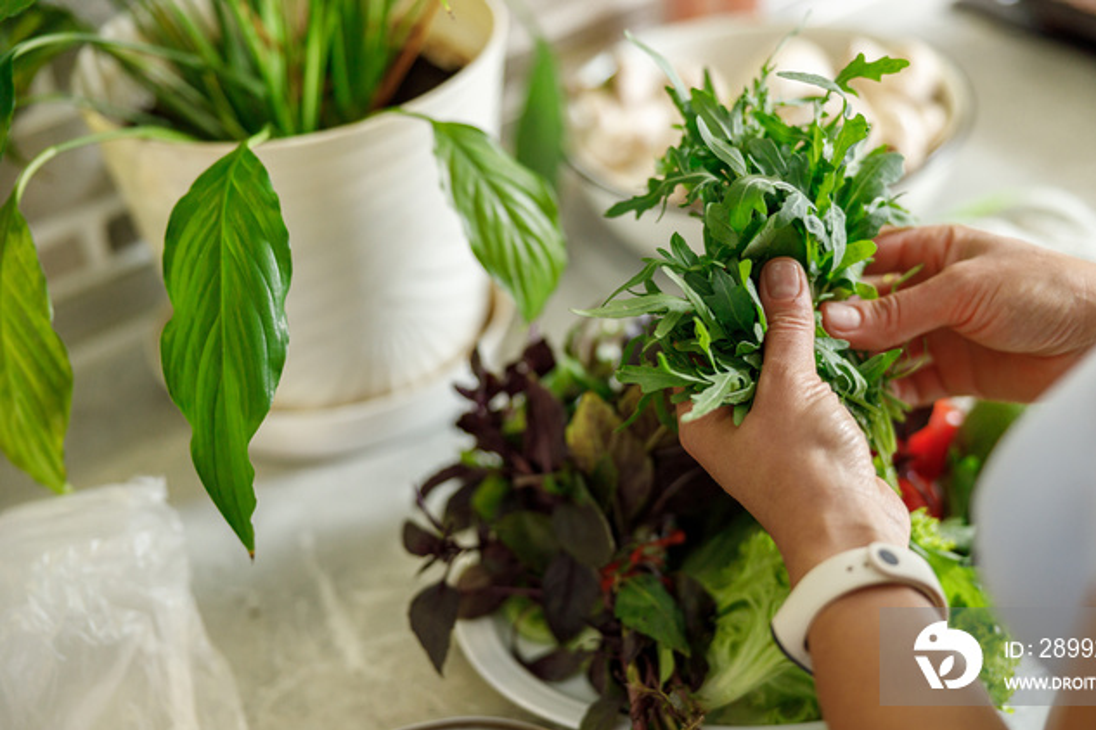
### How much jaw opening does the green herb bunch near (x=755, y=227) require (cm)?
10.5

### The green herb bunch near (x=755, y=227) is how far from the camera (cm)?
62.0

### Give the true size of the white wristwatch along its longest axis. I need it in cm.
5.9

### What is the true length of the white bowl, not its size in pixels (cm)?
24.6

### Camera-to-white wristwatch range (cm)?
56.2

